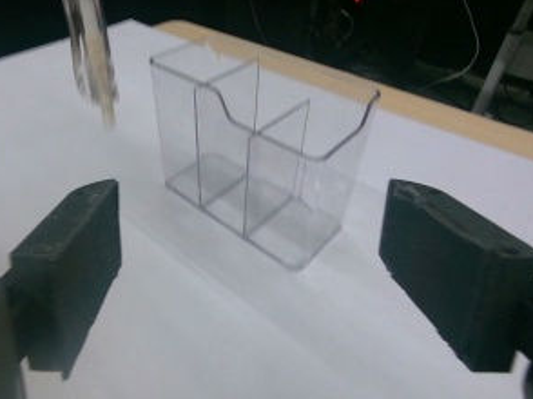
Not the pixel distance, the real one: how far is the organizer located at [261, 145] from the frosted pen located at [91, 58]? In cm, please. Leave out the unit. 9.3
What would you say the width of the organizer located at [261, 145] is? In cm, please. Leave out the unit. 13.0
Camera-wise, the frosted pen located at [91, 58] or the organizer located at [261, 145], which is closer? frosted pen
